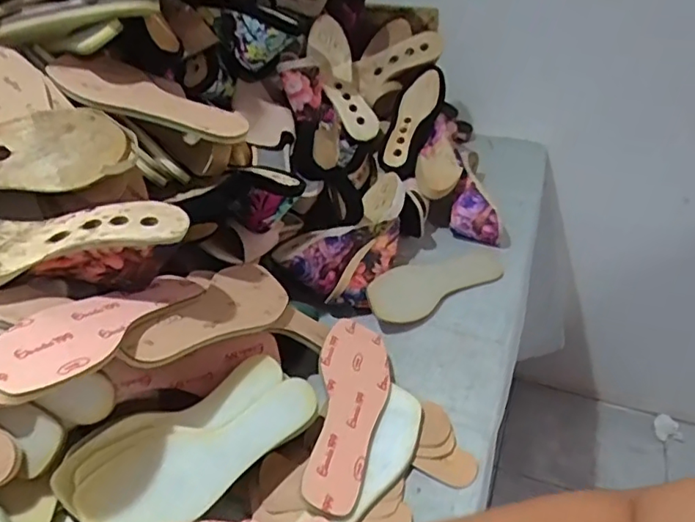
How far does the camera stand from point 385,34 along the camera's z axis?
1.20 meters

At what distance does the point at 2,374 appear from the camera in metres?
0.42

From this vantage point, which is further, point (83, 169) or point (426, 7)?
point (426, 7)

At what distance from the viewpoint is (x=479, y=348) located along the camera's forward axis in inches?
29.95

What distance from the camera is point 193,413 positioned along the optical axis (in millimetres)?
571

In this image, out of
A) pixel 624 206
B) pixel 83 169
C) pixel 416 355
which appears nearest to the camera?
pixel 83 169

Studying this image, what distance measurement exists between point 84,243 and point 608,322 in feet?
4.85

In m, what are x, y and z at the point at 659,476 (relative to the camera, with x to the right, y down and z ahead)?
(0.777, 0.538, 1.410)

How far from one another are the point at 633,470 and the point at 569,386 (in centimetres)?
30.2

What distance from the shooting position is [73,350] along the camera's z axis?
458 mm

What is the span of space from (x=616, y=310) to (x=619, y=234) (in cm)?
29.9

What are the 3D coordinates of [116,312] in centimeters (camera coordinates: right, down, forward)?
(-21.5, 4.8, 52.8)

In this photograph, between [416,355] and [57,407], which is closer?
[57,407]

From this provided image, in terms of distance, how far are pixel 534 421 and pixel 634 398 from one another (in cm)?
38.1

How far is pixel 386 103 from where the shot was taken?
1039mm

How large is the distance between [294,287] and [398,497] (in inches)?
12.30

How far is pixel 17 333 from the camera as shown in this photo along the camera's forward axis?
464mm

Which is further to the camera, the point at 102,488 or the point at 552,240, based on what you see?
the point at 552,240

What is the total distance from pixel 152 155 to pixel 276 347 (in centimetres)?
26.8

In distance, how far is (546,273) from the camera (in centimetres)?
151.9

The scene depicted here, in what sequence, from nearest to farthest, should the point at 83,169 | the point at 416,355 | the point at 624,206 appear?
the point at 83,169, the point at 416,355, the point at 624,206

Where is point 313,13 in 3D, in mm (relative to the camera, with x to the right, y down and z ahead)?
(-65, -471, 1079)

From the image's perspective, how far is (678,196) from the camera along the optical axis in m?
1.21
